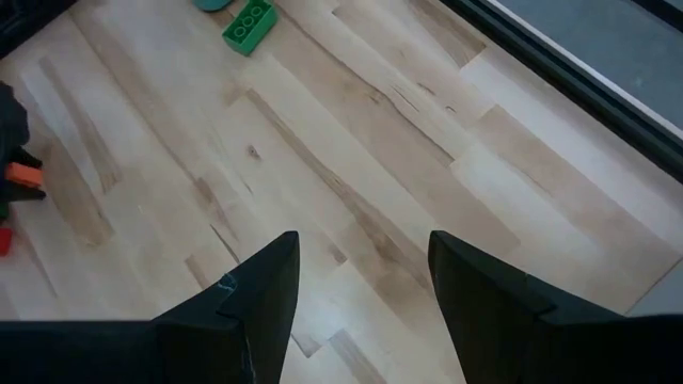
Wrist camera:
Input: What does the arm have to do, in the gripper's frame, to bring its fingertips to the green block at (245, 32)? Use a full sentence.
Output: The displacement from the fingertips to the green block at (245, 32) in the end-effector frame is 12.0 cm left, 8.5 cm up and 34.3 cm forward.
